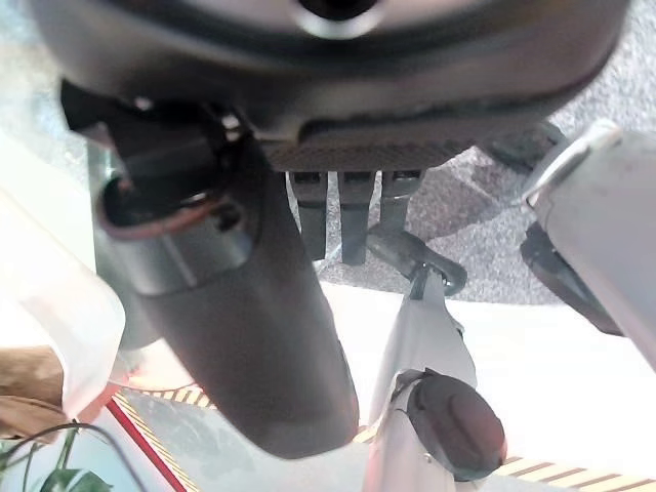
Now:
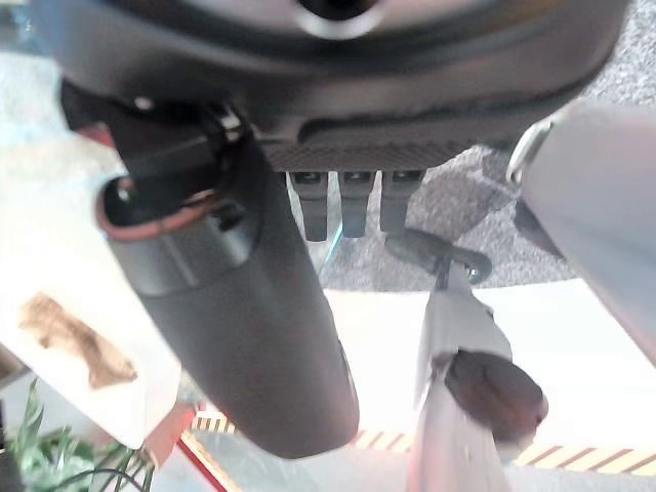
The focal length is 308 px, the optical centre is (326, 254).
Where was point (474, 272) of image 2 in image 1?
[449, 283]
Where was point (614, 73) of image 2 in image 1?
[635, 108]
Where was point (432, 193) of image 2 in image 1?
[424, 195]
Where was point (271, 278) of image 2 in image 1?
on the gripper
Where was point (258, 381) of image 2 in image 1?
moved
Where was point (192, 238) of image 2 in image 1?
on the gripper
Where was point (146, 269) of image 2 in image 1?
on the gripper
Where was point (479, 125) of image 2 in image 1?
on the gripper
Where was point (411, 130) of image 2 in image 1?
on the gripper
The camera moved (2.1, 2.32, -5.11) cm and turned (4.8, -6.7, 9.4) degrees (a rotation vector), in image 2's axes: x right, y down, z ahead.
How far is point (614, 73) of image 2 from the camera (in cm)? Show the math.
Same point in image 1: (635, 108)
Lens distortion: small
Corrected for the turn = (635, 108) rotated by (-4.8, 6.7, -9.4) degrees = (670, 67)
Shift in x = 670 - 614 = 56 px
Pixels from centre = 670 - 326 = 344 px
Depth = (focal length * move right - pixels from centre * move ahead) / shift = (308 * 2.1 - 344 * (-5.11)) / 56 = (646.8 - (-1757.84)) / 56 = 2404.64 / 56 = 42.9 cm
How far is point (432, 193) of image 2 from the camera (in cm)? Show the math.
Same point in image 1: (424, 195)
Lens distortion: small
Corrected for the turn = (424, 195) rotated by (-4.8, 6.7, -9.4) degrees = (454, 201)
Shift in x = 454 - 432 = 22 px
Pixels from centre = 454 - 326 = 128 px
Depth = (focal length * move right - pixels from centre * move ahead) / shift = (308 * 2.1 - 128 * (-5.11)) / 22 = (646.8 - (-654.08)) / 22 = 1300.88 / 22 = 59.1 cm
